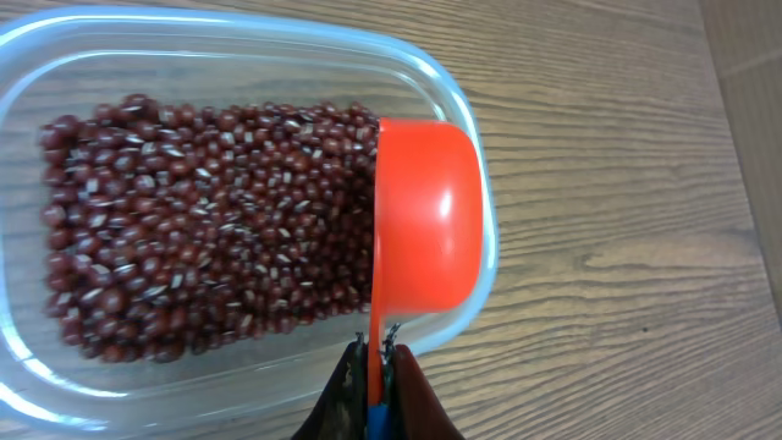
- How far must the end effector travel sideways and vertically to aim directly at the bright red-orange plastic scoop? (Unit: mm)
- The in-plane displacement between the gripper axis and the bright red-orange plastic scoop amounts to 10 millimetres right and 40 millimetres up.
